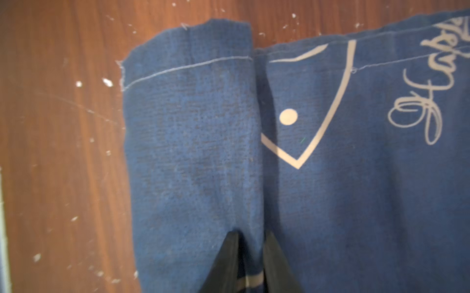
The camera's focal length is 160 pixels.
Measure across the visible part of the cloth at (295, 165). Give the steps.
Physical span ~ 12.6 cm
Endpoints: (295, 41), (295, 276)
Span in the image = 276 - 41 = 235 px
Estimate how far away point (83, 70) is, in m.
0.127
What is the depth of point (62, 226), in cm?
12.5
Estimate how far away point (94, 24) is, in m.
0.128
